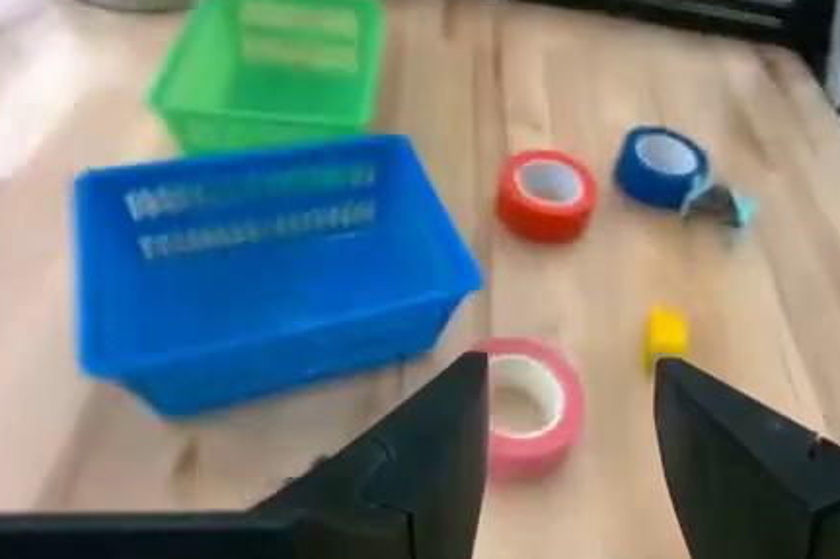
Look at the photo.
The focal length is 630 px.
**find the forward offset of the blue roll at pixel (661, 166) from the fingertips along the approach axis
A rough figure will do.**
Roughly 33cm ahead of the tips.

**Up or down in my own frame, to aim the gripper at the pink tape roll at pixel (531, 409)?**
To aim directly at the pink tape roll at pixel (531, 409), the end effector must shift, in its own frame, down.

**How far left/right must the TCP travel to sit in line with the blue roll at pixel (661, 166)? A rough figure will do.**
I'd say 9cm right.

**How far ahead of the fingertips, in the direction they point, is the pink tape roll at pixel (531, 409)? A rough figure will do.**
The pink tape roll at pixel (531, 409) is 17cm ahead.

